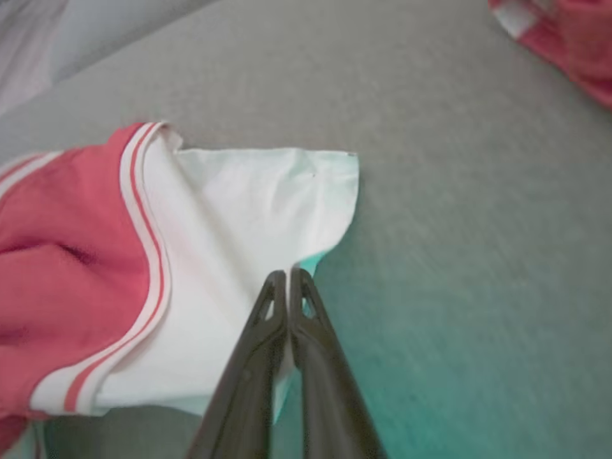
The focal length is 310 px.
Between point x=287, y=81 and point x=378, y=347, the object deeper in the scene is point x=287, y=81.
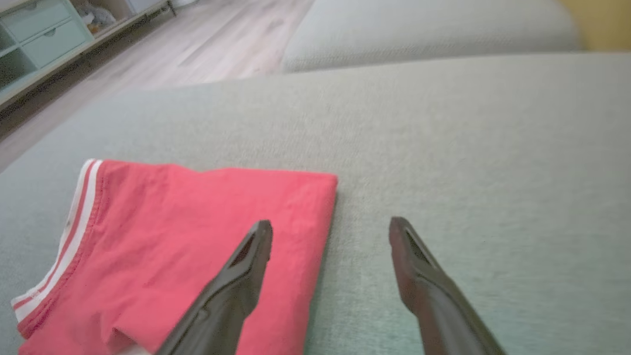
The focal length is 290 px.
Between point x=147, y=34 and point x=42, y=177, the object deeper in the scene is point x=147, y=34.
